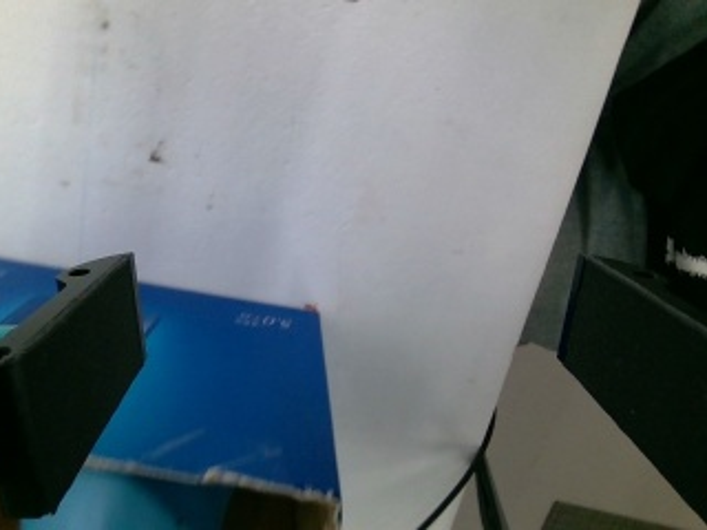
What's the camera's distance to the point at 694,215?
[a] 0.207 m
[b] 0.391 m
b
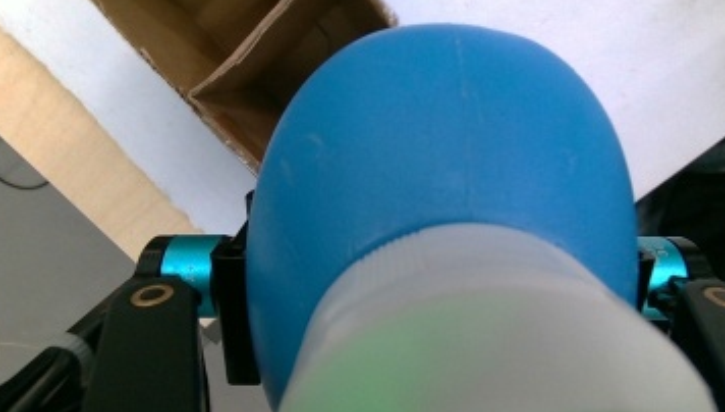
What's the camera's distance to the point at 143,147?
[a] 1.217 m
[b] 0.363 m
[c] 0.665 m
b
